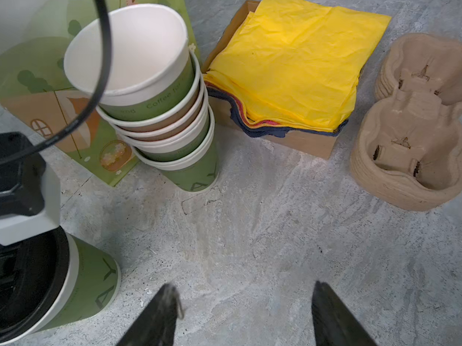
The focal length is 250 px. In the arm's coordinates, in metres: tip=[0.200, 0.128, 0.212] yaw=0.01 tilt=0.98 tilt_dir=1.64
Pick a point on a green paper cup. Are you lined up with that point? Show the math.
Green paper cup: pixel (192, 172)
Going straight down, the gripper lands at: (256, 303)
Error right in the picture ≈ -0.064 m
Error up in the picture ≈ 0.115 m
Picture right, in the arm's axes = (cos(yaw), sin(yaw)) = (cos(0.01), sin(0.01)) = (1.000, 0.010)
Picture up, in the arm's axes = (-sin(yaw), cos(yaw)) = (-0.010, 1.000)
Move = error right * picture right + error up * picture up = -0.064 * (1.000, 0.010) + 0.115 * (-0.010, 1.000) = (-0.065, 0.114) m
Target = tip + move = (0.200, 0.128) + (-0.065, 0.114) = (0.135, 0.242) m
Distance to move = sqrt((-0.065)^2 + 0.114^2) = 0.131 m
Lined up (within 0.02 m)? 0.131 >= 0.02, so no
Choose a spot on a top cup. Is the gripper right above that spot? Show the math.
Top cup: pixel (150, 81)
Going straight down, the gripper lands at: (256, 303)
Error right in the picture ≈ -0.059 m
Error up in the picture ≈ 0.113 m
Picture right, in the arm's axes = (cos(yaw), sin(yaw)) = (cos(0.01), sin(0.01)) = (1.000, 0.010)
Picture up, in the arm's axes = (-sin(yaw), cos(yaw)) = (-0.010, 1.000)
Move = error right * picture right + error up * picture up = -0.059 * (1.000, 0.010) + 0.113 * (-0.010, 1.000) = (-0.060, 0.112) m
Target = tip + move = (0.200, 0.128) + (-0.060, 0.112) = (0.140, 0.240) m
Distance to move = sqrt((-0.060)^2 + 0.112^2) = 0.127 m
Lined up (within 0.02 m)? 0.127 >= 0.02, so no
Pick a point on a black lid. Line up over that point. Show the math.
Black lid: pixel (2, 284)
Going straight down, the gripper lands at: (256, 303)
Error right in the picture ≈ -0.180 m
Error up in the picture ≈ 0.007 m
Picture right, in the arm's axes = (cos(yaw), sin(yaw)) = (cos(0.01), sin(0.01)) = (1.000, 0.010)
Picture up, in the arm's axes = (-sin(yaw), cos(yaw)) = (-0.010, 1.000)
Move = error right * picture right + error up * picture up = -0.180 * (1.000, 0.010) + 0.007 * (-0.010, 1.000) = (-0.180, 0.005) m
Target = tip + move = (0.200, 0.128) + (-0.180, 0.005) = (0.020, 0.133) m
Distance to move = sqrt((-0.180)^2 + 0.005^2) = 0.180 m
Lined up to begin with (within 0.02 m)? 0.180 >= 0.02, so no
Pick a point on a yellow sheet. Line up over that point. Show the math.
Yellow sheet: pixel (293, 58)
Going straight down, the gripper lands at: (256, 303)
Error right in the picture ≈ 0.065 m
Error up in the picture ≈ 0.303 m
Picture right, in the arm's axes = (cos(yaw), sin(yaw)) = (cos(0.01), sin(0.01)) = (1.000, 0.010)
Picture up, in the arm's axes = (-sin(yaw), cos(yaw)) = (-0.010, 1.000)
Move = error right * picture right + error up * picture up = 0.065 * (1.000, 0.010) + 0.303 * (-0.010, 1.000) = (0.062, 0.304) m
Target = tip + move = (0.200, 0.128) + (0.062, 0.304) = (0.262, 0.432) m
Distance to move = sqrt(0.062^2 + 0.304^2) = 0.310 m
Lined up to begin with (within 0.02 m)? 0.310 >= 0.02, so no
